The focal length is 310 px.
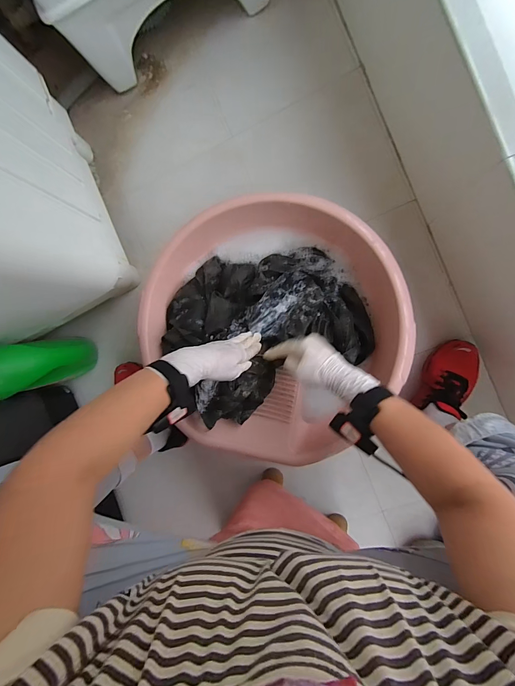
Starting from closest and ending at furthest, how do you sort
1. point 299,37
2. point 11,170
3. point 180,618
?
point 180,618, point 11,170, point 299,37

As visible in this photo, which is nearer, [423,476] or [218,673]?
[218,673]

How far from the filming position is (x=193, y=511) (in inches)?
27.96

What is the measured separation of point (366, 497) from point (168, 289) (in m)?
0.614

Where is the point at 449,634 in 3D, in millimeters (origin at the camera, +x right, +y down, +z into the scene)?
(127, 193, 208)

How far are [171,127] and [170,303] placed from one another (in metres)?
0.441

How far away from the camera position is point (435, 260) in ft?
2.048

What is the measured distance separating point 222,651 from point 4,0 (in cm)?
125.8

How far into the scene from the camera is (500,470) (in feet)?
1.296

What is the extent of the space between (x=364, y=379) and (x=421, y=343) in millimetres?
321

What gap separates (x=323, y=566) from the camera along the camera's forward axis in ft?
0.837

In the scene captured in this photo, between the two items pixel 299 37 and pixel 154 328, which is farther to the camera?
pixel 299 37

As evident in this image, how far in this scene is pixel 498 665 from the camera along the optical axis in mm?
184

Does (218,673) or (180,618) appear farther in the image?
(180,618)

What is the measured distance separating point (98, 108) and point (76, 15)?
0.193 m

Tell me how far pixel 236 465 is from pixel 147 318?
15.80 inches

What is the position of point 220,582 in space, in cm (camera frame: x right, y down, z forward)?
(-3.0, 19.4, 25.4)

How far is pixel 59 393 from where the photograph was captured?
742 mm

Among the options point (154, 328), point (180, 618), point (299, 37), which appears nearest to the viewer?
point (180, 618)

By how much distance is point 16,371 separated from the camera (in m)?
0.547

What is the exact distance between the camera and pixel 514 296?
1.718 feet

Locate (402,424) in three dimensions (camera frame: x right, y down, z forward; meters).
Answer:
(0.174, 0.098, 0.375)

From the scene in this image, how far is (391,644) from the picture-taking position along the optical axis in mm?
200
